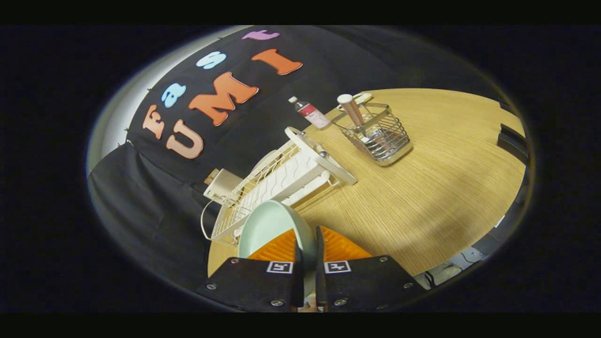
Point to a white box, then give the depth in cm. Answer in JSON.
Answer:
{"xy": [220, 184], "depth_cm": 64.5}

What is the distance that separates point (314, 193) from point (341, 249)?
0.654ft

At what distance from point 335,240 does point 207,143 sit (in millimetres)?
944

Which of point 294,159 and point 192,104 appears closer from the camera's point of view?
point 294,159

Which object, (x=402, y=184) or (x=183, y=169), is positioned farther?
(x=183, y=169)

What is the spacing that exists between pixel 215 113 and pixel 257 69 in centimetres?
34.8

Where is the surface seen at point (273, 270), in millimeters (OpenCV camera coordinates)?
(-16, 56, 64)

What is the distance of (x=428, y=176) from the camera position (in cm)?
15.1

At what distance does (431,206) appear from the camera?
12.8 cm

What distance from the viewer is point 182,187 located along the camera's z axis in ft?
2.929

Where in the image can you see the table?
(441,188)

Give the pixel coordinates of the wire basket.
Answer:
[378, 134]

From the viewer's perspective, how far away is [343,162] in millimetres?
292

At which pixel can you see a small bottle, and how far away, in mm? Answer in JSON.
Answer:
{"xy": [311, 113], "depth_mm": 499}

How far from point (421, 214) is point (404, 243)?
0.043 metres

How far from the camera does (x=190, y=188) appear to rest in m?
0.953

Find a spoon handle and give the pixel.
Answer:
[352, 109]

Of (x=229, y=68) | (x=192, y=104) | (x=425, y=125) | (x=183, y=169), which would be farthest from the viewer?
(x=183, y=169)

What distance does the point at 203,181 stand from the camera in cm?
94.0

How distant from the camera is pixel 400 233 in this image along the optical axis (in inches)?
5.42

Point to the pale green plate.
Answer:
[269,226]

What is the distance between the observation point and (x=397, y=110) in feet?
0.894

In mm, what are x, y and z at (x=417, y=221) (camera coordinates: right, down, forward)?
(127, 60, 132)
